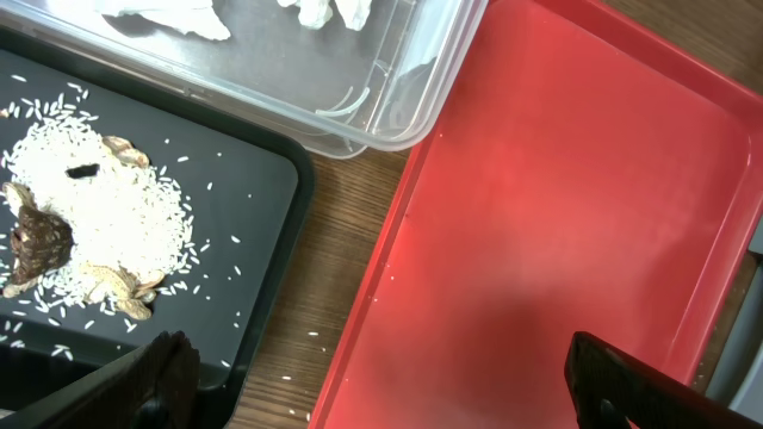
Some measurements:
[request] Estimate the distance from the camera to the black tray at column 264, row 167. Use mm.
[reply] 249 millimeters
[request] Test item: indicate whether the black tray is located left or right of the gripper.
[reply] left
